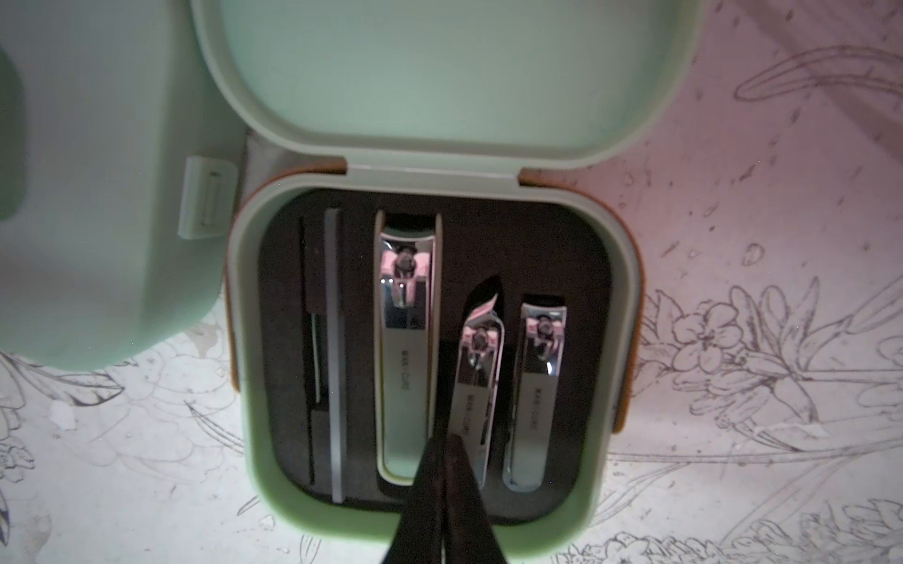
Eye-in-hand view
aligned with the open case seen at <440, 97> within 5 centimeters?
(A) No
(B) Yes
(A)
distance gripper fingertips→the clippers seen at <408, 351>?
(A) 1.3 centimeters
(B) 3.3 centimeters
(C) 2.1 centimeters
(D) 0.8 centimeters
(B)
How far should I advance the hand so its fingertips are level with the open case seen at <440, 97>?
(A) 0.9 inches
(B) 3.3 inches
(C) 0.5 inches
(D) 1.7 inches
(A)
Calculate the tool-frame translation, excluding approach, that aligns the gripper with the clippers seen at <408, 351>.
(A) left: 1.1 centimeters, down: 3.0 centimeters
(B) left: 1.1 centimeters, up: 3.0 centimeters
(B)
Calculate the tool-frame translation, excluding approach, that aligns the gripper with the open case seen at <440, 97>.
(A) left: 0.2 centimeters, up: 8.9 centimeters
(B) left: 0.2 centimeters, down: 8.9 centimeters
(A)
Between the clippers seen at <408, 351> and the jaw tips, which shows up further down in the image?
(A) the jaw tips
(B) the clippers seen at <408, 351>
(A)
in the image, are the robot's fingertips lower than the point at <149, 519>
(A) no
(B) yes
(A)
